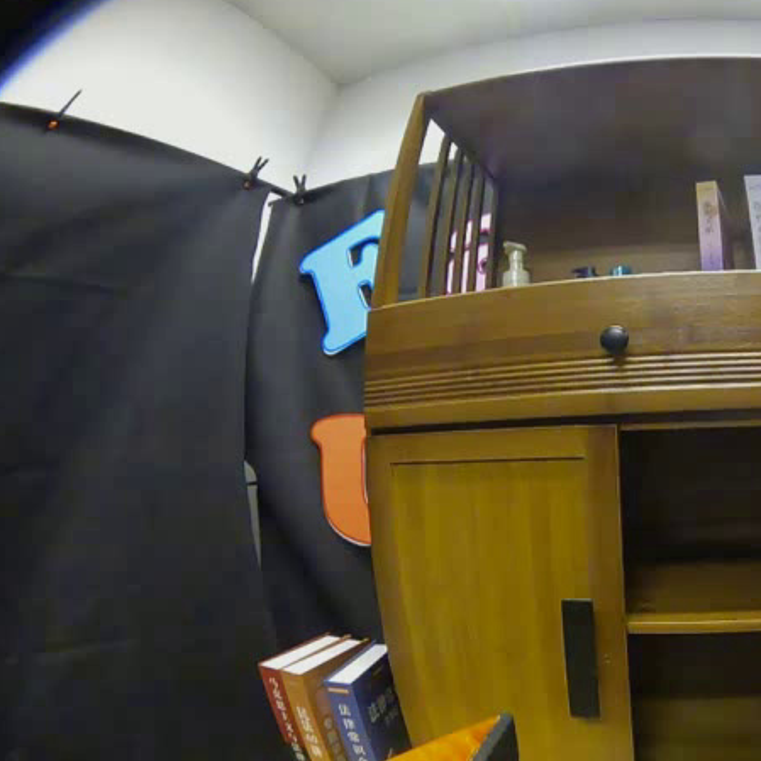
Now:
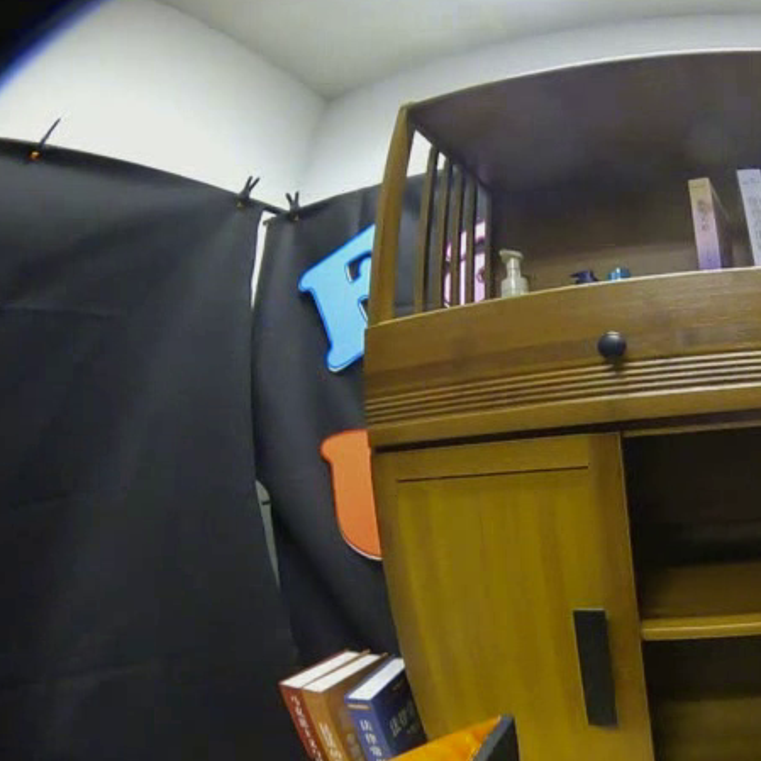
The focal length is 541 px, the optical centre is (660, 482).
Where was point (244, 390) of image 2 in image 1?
[239, 371]
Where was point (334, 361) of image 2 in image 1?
[330, 345]
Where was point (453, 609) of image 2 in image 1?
[440, 596]
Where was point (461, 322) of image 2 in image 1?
[466, 309]
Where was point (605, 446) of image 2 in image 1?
[602, 438]
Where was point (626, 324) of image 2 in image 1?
[629, 319]
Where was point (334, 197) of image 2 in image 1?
[341, 182]
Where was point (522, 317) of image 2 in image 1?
[527, 308]
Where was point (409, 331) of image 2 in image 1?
[413, 315]
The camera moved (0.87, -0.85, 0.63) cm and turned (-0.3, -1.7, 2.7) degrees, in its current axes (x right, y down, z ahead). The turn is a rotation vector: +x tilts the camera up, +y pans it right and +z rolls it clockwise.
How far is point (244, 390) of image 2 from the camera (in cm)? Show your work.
Same point in image 1: (239, 371)
Lens distortion: too large to triangulate
Depth by eye ≈ 87.5 cm
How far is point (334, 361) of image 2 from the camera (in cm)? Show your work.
Same point in image 1: (330, 345)
Lens distortion: too large to triangulate
Depth by eye ≈ 95.5 cm
